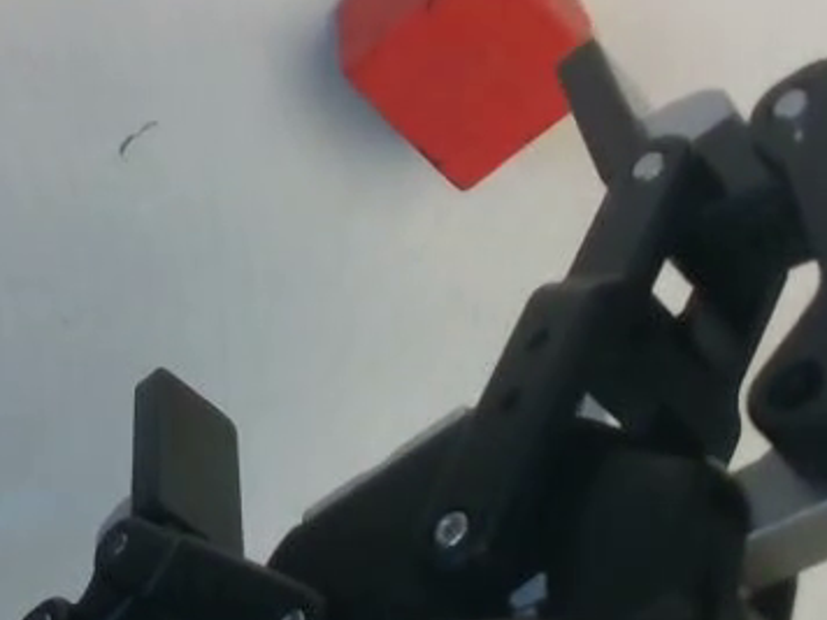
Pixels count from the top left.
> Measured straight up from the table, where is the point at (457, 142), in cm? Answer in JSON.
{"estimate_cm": 5.1}
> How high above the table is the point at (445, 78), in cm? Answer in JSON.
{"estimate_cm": 5.2}
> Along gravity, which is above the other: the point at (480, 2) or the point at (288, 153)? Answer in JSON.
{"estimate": "point at (480, 2)"}
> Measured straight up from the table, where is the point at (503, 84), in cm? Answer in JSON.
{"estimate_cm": 5.2}
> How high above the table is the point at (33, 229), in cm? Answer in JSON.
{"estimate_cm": 0.0}
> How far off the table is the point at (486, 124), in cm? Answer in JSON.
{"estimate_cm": 5.2}
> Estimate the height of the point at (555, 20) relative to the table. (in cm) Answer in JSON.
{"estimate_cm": 5.3}
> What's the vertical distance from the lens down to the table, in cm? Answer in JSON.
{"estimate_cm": 39.9}
